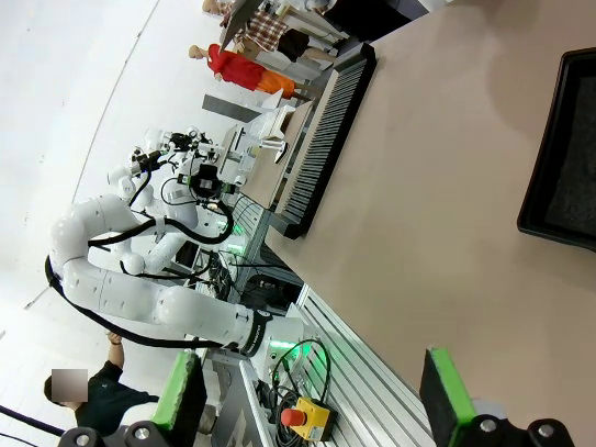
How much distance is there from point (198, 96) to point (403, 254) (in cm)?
511.6

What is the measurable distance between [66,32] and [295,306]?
16.932ft

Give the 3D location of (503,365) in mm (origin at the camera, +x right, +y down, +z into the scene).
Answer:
(183, 124, 303)

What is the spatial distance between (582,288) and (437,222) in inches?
8.98

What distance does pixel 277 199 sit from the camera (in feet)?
6.676

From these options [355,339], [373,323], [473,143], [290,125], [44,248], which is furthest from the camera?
[44,248]

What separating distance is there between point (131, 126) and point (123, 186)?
3.444m

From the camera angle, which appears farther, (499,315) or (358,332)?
(358,332)

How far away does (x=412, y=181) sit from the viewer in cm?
55.8

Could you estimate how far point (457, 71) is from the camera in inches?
21.13

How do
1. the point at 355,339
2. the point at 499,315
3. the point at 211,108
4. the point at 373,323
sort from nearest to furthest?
the point at 499,315, the point at 373,323, the point at 355,339, the point at 211,108

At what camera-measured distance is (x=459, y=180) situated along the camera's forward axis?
0.458m

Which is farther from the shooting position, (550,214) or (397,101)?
(397,101)

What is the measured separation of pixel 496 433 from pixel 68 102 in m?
5.640

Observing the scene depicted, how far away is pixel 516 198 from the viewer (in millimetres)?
360

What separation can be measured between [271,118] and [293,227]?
194.5 cm

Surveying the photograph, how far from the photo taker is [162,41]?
4679 mm

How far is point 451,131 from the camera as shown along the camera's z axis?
509 mm

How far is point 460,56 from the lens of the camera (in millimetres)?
541

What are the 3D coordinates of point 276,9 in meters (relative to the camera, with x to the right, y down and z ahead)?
(-0.250, -2.438, 4.050)

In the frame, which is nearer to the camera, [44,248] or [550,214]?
[550,214]

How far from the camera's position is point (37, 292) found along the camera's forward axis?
4.535 m

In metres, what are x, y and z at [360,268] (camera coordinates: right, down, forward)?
(0.097, 0.070, 0.607)
